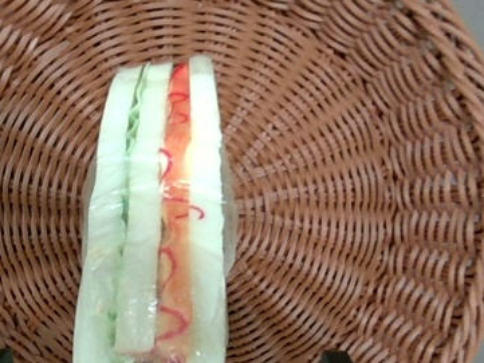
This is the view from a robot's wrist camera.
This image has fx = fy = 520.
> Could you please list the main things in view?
A wrapped sandwich and a wicker basket
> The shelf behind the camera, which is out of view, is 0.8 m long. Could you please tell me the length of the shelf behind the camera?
The shelf behind the camera is 0.8 m long.
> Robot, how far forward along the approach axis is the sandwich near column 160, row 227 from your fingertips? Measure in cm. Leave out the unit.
2.7
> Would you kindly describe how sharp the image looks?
Slightly soft and grainy
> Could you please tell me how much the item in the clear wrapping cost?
Sorry, the photo can't show that
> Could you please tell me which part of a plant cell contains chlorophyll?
The chloroplast
